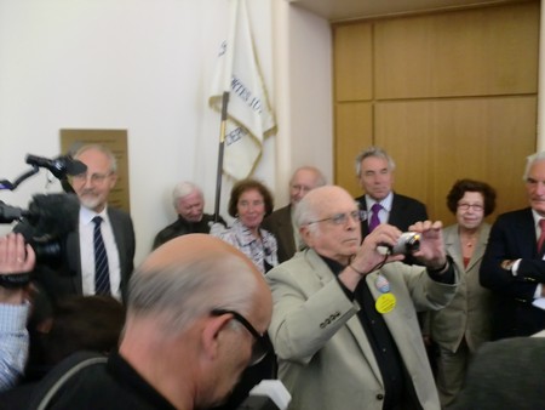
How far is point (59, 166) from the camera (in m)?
2.036
